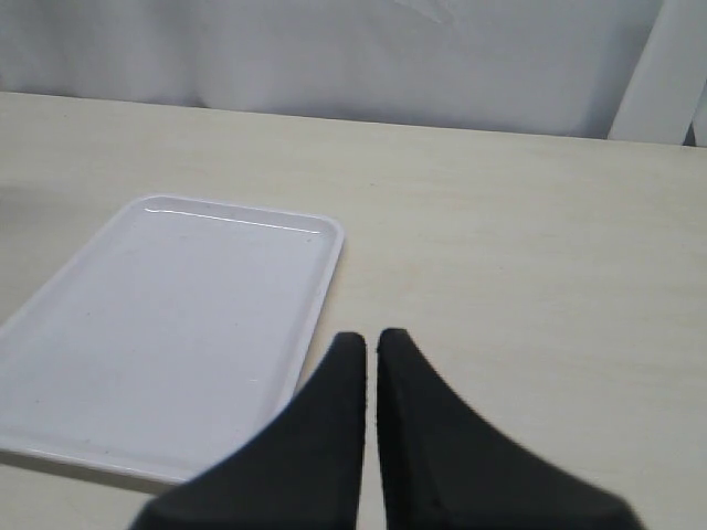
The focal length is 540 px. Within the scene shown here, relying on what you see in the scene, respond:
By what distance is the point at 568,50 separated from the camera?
647 mm

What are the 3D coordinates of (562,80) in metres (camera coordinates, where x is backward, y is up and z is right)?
(-0.668, 0.200, 0.256)

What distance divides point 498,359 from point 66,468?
0.881 ft

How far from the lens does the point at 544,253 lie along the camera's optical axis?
1.573 ft

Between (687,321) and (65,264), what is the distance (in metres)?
0.47

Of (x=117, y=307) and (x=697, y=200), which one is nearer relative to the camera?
(x=117, y=307)

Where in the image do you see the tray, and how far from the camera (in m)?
[166,320], 0.384 m

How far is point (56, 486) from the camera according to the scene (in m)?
0.29

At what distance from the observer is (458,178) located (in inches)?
23.04

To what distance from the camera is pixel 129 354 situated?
0.36 meters

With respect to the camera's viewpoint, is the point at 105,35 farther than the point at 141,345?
Yes

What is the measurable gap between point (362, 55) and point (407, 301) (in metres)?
0.37

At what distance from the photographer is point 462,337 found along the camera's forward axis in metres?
0.39

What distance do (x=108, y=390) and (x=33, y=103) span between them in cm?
49.6

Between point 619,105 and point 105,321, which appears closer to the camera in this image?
point 105,321

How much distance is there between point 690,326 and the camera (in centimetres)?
41.3

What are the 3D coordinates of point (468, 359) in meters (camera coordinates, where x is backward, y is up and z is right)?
(-0.372, -0.079, 0.079)

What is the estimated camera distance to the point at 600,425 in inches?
13.21
